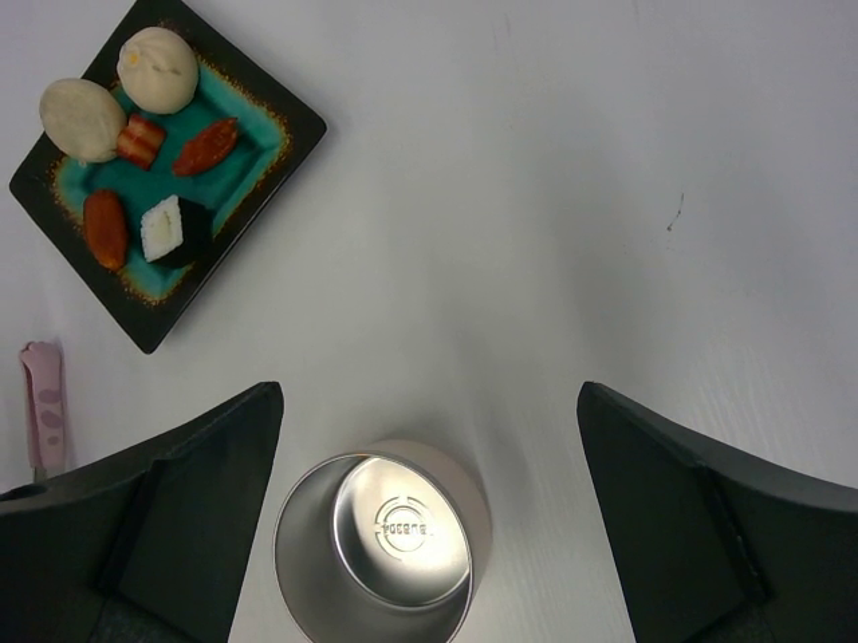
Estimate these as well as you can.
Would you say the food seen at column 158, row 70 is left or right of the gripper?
left
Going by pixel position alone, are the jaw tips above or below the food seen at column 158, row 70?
below
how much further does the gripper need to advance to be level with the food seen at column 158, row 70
around 0.293 m
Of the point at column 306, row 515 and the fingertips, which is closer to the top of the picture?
the fingertips
